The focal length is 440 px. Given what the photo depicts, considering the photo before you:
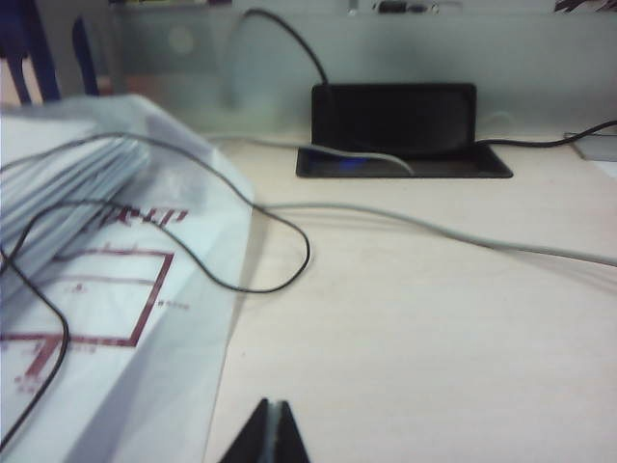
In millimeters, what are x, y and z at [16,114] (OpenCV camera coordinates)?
(-320, -126, 468)

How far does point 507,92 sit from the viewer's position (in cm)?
62.6

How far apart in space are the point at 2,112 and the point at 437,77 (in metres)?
0.535

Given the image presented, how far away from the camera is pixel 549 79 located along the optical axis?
0.615 meters

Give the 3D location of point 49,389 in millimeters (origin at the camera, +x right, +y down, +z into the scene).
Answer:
(-148, 87, 243)

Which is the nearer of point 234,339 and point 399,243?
point 234,339

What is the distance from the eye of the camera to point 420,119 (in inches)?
23.73

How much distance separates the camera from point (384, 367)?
28.7cm

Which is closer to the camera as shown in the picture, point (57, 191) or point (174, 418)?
point (174, 418)

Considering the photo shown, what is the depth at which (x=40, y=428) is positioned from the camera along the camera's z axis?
0.224 metres

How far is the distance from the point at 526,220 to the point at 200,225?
32.1cm

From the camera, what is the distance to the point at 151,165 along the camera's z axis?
1.509ft

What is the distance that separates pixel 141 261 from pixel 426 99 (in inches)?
17.24

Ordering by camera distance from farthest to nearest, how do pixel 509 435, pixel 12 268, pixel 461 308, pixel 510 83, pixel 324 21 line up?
pixel 510 83, pixel 324 21, pixel 461 308, pixel 12 268, pixel 509 435

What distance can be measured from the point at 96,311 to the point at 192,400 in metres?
0.092

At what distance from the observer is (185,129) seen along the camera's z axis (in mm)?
475

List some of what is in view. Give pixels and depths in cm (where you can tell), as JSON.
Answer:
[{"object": "black flat box", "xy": [401, 129], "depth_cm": 60.4}, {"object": "grey cord", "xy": [464, 237]}, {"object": "thin black cable", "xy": [308, 253]}]

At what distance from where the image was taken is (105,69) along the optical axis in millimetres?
598
